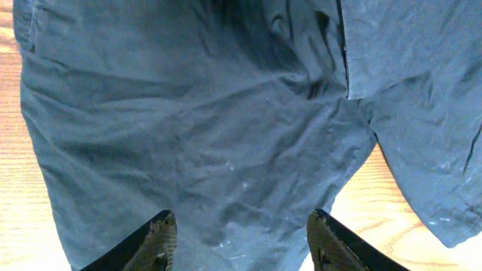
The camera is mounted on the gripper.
lateral correction for the cloth at (194, 120) (cm; positive means right): -4.2
the cloth at (194, 120) approach-axis distance ahead of gripper (cm): 12.9
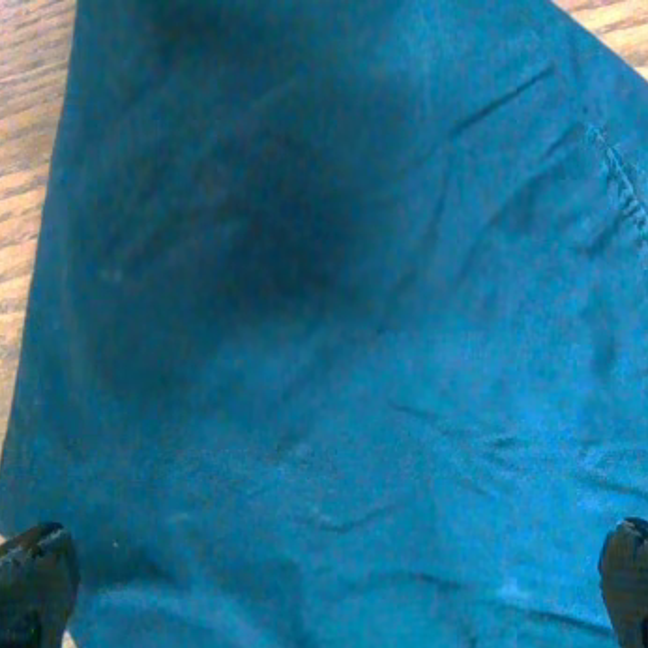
lateral correction for the navy fabric at (439, 328) (cm; positive means right): 4.0
the navy fabric at (439, 328) approach-axis distance ahead of gripper (cm): 15.3
